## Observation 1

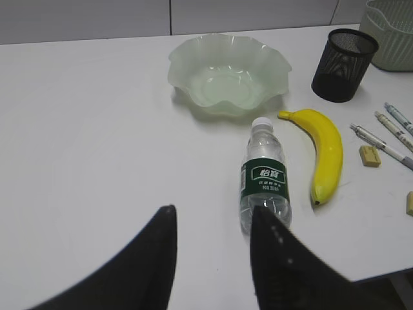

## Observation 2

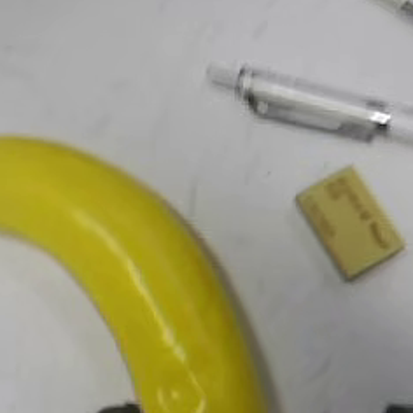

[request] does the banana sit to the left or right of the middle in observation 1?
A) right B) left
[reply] A
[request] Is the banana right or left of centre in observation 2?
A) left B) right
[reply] A
